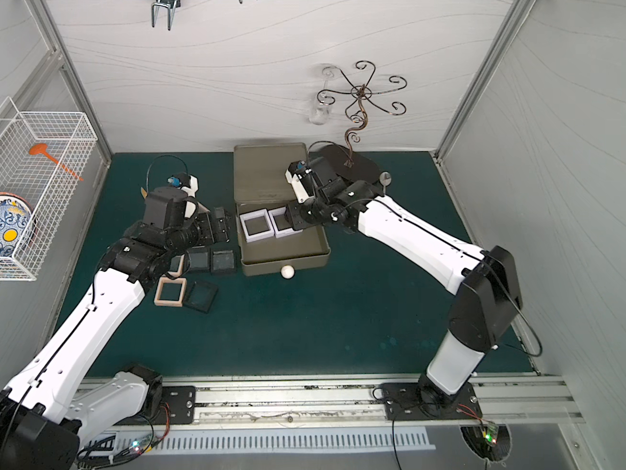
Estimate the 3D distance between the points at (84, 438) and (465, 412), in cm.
72.9
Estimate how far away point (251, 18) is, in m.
0.910
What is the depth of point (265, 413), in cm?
74.5
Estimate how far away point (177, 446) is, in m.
0.710
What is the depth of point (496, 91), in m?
1.011
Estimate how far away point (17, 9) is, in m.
0.816
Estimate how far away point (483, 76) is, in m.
1.010
